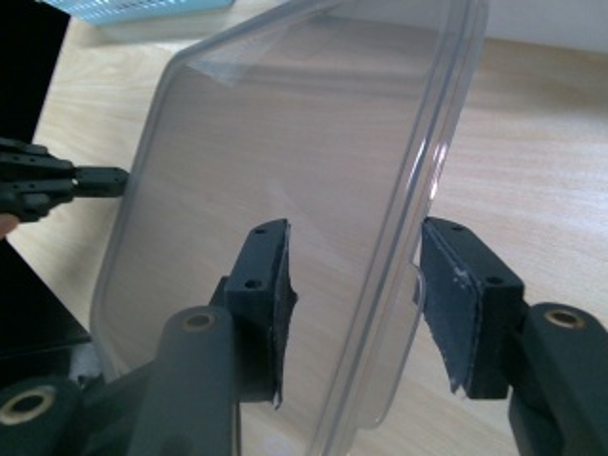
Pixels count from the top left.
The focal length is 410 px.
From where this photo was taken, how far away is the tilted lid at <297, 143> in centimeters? About 25.4 cm
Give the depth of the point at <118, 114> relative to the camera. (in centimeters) About 42.1 cm
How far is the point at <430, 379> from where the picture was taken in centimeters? About 18.0 cm
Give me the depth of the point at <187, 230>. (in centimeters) About 31.5 cm
